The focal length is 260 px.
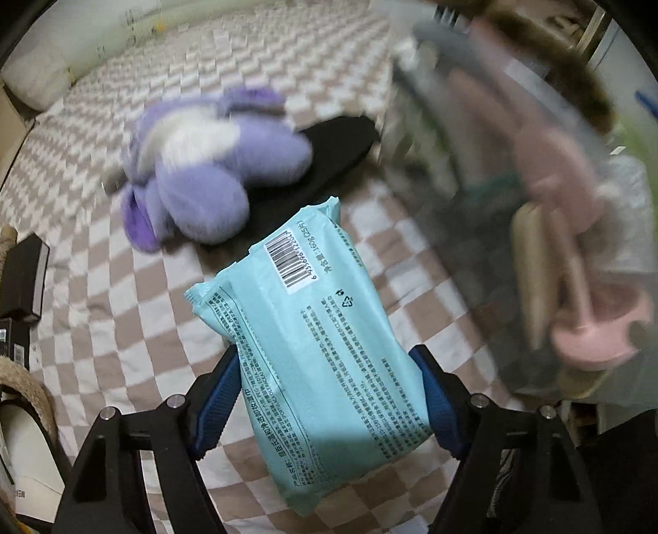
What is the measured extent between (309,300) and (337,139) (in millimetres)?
229

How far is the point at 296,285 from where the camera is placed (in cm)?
10.9

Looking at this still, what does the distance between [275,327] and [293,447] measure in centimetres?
5.4

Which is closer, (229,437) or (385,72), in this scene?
(229,437)

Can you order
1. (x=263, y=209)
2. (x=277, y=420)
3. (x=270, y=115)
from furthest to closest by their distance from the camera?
(x=270, y=115), (x=263, y=209), (x=277, y=420)

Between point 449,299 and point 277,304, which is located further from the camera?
point 449,299

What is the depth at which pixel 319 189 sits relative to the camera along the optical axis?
23.4 centimetres

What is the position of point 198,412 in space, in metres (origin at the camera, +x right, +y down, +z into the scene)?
(-0.041, 0.046, 0.065)

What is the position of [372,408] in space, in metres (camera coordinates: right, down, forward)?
(0.017, 0.055, 0.089)

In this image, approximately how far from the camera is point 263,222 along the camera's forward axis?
22.8 cm

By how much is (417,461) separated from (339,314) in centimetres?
18.6

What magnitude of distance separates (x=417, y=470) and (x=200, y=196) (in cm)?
30.4

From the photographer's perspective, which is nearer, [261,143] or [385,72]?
[261,143]

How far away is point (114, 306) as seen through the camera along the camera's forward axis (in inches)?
8.02

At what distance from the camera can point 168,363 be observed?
0.624 feet

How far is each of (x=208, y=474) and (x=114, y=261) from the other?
0.815ft

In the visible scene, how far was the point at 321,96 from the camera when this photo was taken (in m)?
0.34

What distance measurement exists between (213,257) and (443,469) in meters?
0.30

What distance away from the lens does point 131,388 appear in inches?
6.81

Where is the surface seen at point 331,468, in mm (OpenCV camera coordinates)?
(2, 85, 85)

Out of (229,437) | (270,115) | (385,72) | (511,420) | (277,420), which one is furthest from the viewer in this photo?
(385,72)

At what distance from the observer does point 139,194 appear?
22.8 cm

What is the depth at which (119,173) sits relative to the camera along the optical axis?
0.24m
